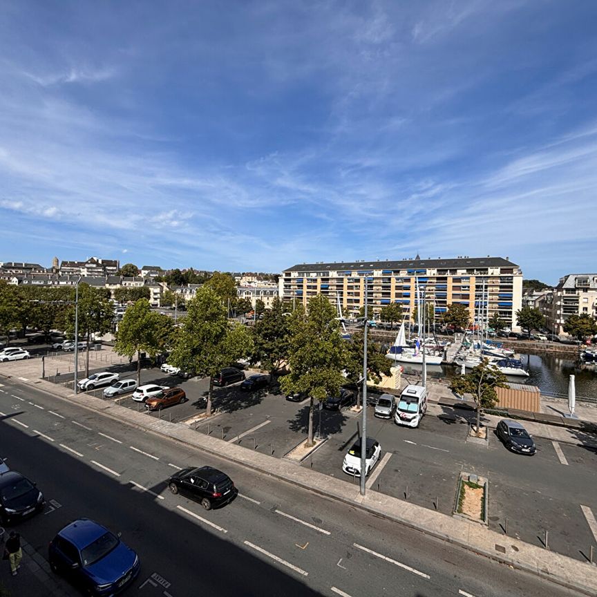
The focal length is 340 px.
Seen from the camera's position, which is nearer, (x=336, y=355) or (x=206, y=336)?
(x=336, y=355)

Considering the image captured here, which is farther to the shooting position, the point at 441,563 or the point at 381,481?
the point at 381,481

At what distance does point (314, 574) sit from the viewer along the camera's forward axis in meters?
12.0

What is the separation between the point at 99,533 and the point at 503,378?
27026mm

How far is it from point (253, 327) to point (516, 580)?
102ft

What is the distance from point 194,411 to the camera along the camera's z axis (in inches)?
1163

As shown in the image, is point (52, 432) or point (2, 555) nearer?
point (2, 555)

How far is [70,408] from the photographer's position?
30.0 metres

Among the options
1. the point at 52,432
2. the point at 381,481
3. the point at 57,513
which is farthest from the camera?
the point at 52,432

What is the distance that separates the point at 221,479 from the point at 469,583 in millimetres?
10544

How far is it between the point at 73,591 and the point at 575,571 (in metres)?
17.7

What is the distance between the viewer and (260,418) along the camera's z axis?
28.3m

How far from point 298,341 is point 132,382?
22.5 meters

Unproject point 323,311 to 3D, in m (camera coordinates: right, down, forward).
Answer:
(1.62, 0.89, 22.72)

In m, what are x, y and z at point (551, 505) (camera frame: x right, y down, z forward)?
(12.48, 10.23, 17.02)

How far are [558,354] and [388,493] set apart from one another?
265 ft

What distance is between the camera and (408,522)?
597 inches

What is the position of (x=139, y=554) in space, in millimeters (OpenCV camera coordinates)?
(-5872, 9480, 12750)

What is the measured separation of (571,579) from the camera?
40.3ft

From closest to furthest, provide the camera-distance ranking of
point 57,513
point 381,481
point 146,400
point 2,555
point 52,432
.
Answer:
point 2,555 → point 57,513 → point 381,481 → point 52,432 → point 146,400

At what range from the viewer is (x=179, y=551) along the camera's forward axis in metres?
13.0

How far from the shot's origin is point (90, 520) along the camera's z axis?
13000 millimetres

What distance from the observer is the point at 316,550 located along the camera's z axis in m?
13.2
